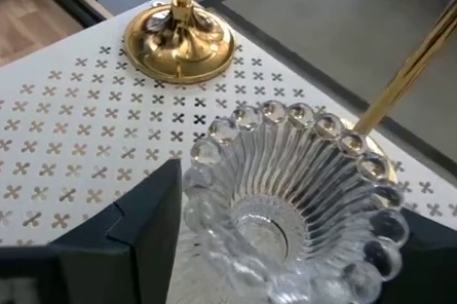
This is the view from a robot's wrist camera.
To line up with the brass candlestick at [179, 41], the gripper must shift left.
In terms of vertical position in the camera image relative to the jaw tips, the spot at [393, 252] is further down.
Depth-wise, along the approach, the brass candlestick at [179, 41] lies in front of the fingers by 10cm.
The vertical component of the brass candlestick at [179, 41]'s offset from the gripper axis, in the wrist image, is 3cm up.
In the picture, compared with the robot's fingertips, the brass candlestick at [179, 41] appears higher.
